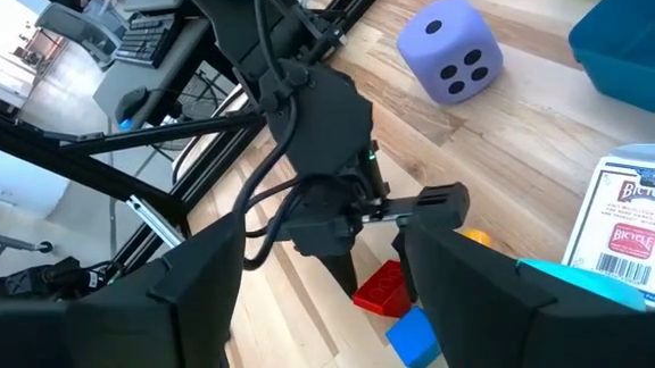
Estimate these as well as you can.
Prompt: Which direction, right or left, would a robot push the purple die to get it to the blue bin at <613, 34>?
Response: right

Prompt: Is a 60cm forward movement of the gripper going to undershoot the purple die with the fingertips? Answer yes or no.
Response: No

